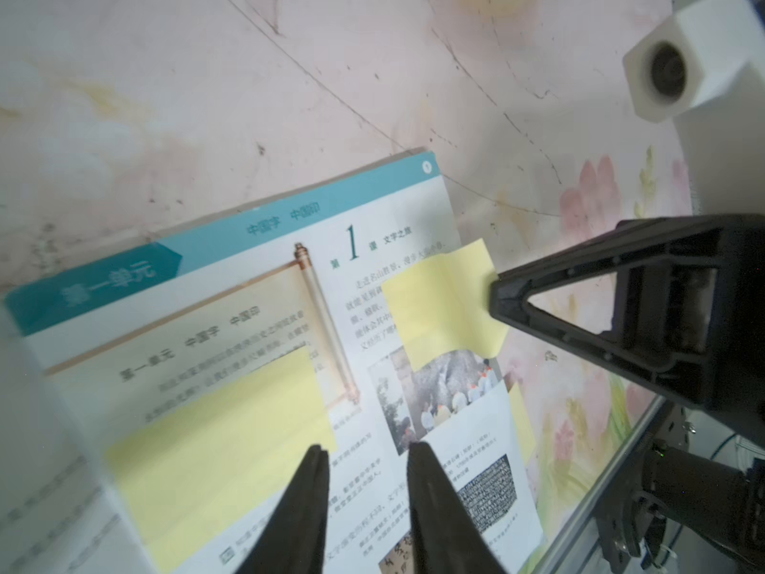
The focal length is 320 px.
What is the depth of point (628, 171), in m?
0.296
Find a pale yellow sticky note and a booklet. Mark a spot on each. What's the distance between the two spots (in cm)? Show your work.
Pale yellow sticky note: at (213, 459), depth ≈ 12.5 cm
Booklet: at (217, 349), depth ≈ 12.4 cm
Offset in the image plane ≈ 4.0 cm
Depth offset = 12.5 - 12.4 = 0.1 cm
Distance = √(offset in the image plane² + depth offset²) = √(4.0² + 0.1²) = 4.0 cm
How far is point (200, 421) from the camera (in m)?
0.122
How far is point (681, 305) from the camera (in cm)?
12.7
